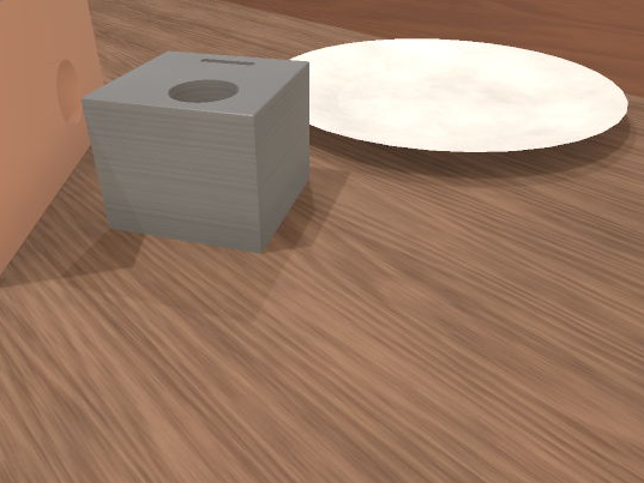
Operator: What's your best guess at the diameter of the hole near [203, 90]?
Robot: approximately 3.3cm
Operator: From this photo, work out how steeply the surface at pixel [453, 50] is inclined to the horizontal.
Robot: approximately 14 deg
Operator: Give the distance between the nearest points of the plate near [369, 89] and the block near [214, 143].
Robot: approximately 3.1cm
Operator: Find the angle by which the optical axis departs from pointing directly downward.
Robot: approximately 57 deg
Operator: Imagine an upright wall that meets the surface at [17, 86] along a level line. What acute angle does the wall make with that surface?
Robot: approximately 0 deg
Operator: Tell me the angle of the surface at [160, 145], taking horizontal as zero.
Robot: approximately 90 deg
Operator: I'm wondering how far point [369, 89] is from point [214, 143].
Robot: approximately 25.1cm
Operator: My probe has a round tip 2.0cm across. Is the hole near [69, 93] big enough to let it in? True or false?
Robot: true
